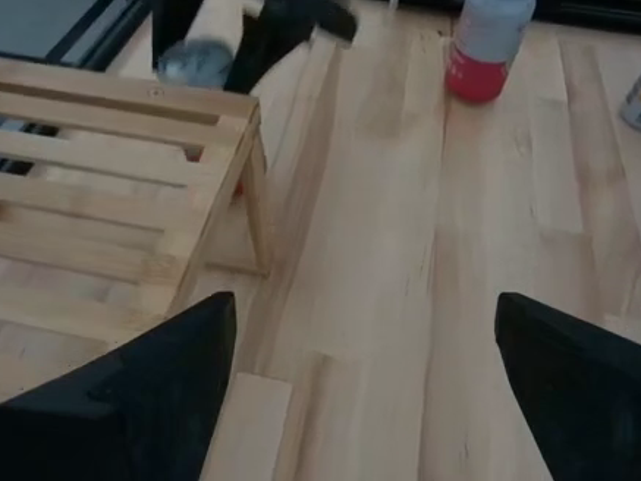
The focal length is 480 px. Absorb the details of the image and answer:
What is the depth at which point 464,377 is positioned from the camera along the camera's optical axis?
348mm

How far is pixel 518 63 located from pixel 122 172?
520mm

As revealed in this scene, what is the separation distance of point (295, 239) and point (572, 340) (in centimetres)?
34.4

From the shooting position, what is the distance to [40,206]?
0.216 meters

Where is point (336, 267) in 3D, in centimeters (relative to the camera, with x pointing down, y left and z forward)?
(2.3, -1.4, 40.1)

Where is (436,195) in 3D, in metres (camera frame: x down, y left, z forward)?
(-0.043, -0.111, 0.450)

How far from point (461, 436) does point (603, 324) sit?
0.155 metres

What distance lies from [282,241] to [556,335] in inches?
13.42

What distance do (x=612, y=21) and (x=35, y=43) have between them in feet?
7.487

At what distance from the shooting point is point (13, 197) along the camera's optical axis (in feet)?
0.717

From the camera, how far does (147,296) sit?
0.630 feet

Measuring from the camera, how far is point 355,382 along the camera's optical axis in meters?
0.345

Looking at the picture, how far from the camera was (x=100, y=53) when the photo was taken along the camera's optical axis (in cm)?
54.6

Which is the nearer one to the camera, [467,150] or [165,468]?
[165,468]

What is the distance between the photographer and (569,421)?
80mm

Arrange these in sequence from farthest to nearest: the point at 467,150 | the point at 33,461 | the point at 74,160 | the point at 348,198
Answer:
the point at 467,150 > the point at 348,198 > the point at 74,160 > the point at 33,461

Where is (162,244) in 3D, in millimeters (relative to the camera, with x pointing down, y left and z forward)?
(2, 68, 206)

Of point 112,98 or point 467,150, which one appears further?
point 467,150

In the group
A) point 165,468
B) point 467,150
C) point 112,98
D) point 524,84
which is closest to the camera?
point 165,468

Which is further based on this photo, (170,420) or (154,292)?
(154,292)

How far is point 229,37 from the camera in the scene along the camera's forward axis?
0.596m

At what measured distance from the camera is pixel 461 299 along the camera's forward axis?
385 millimetres

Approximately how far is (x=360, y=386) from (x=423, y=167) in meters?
0.230
